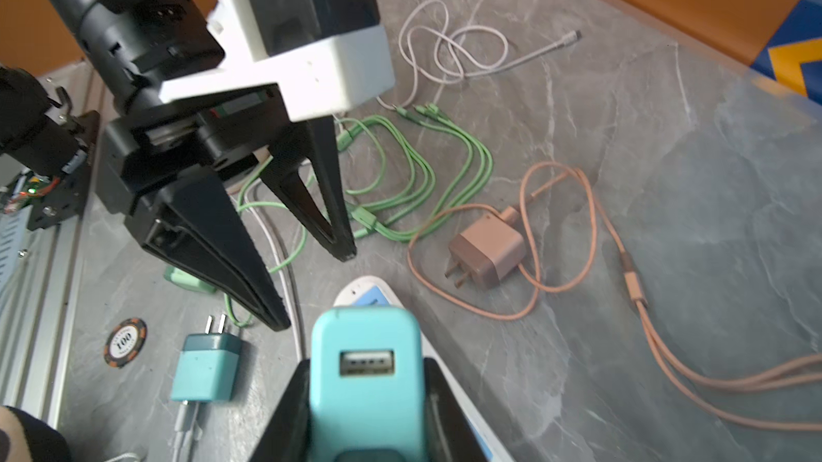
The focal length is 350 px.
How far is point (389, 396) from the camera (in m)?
0.075
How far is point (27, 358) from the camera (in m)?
0.340
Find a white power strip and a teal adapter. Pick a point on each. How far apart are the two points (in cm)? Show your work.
White power strip: at (368, 292), depth ≈ 27.3 cm
Teal adapter: at (210, 351), depth ≈ 27.6 cm
Gap across the image ≈ 13.4 cm
Depth gap = 27.6 − 27.3 = 0.3 cm
Straight-line distance = √(gap across the image² + depth gap²) = √(13.4² + 0.3²) = 13.4 cm
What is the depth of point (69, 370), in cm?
32.3
